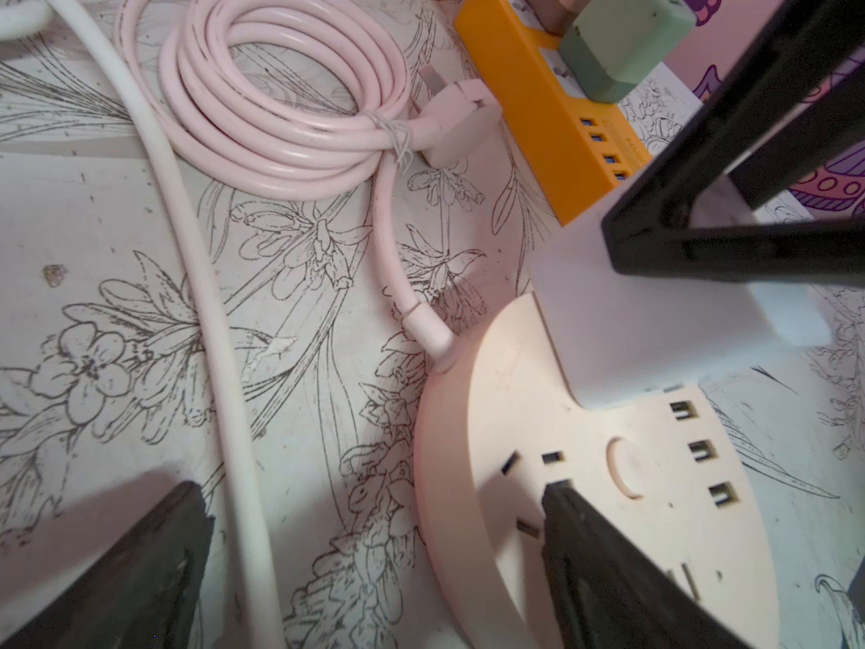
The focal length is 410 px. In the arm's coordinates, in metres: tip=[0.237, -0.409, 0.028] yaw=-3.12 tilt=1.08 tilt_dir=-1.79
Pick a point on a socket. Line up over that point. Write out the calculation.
Socket: pixel (629, 487)
Where the gripper would land: (351, 512)
Offset right in the image ~ 0.063 m
Offset up in the image ~ 0.004 m
Image right, in the arm's axes = (cos(yaw), sin(yaw)) = (cos(-3.12), sin(-3.12)) = (-1.000, -0.022)
Image up, in the arm's axes = (-sin(yaw), cos(yaw)) = (0.022, -1.000)
Move = offset right * image right + offset up * image up = 0.063 * (-1.000, -0.022) + 0.004 * (0.022, -1.000) = (-0.063, -0.005) m
Goal = tip + move = (0.237, -0.409) + (-0.063, -0.005) = (0.174, -0.414) m
Distance to move = sqrt((-0.063)**2 + (-0.005)**2) = 0.063 m
Lined up already (within 0.02 m)? 0.063 >= 0.02, so no
